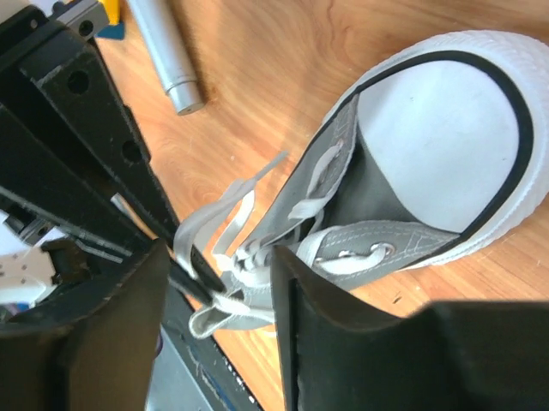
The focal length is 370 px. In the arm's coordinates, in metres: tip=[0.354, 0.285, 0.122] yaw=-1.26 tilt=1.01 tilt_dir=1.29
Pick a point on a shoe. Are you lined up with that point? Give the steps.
Shoe: at (437, 156)
Where the gripper would land if lowered vertically: (306, 215)
Error right in the image ~ 0.051 m
Error up in the image ~ 0.039 m
Image right, in the arm's axes = (cos(yaw), sin(yaw)) = (cos(-1.26), sin(-1.26)) = (0.306, -0.952)
Image up, in the arm's axes = (-sin(yaw), cos(yaw)) = (0.952, 0.306)
Move = error right * image right + error up * image up = 0.051 * (0.306, -0.952) + 0.039 * (0.952, 0.306) = (0.053, -0.037) m
Target = tip + move = (0.354, 0.285) + (0.053, -0.037) = (0.407, 0.248) m
Distance to move = sqrt(0.053**2 + (-0.037)**2) = 0.065 m
Lined up (within 0.02 m)? 0.065 >= 0.02, so no
